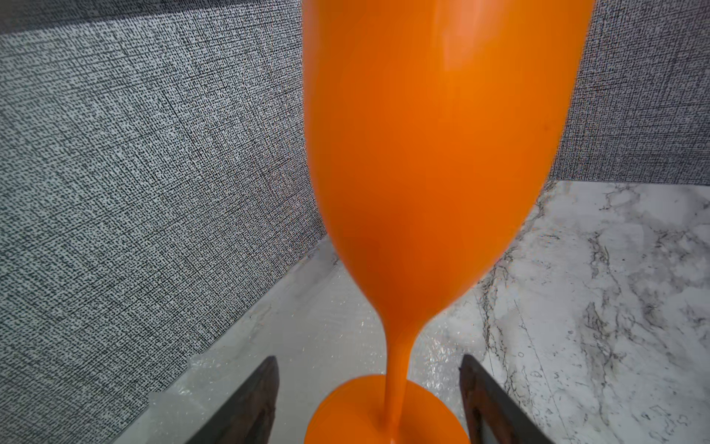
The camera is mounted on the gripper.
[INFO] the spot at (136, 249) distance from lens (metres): 0.368
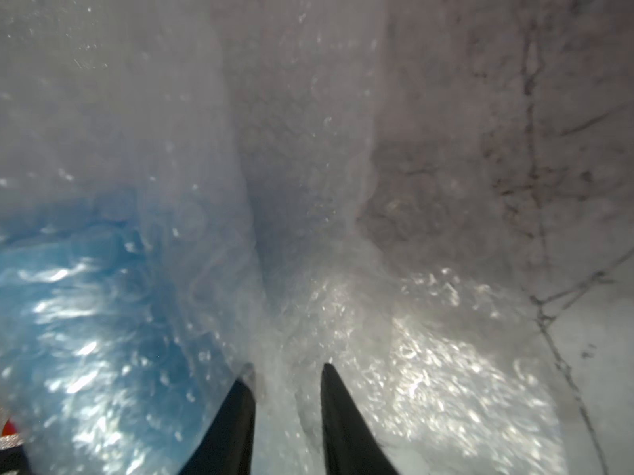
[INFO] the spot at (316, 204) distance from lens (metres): 0.117
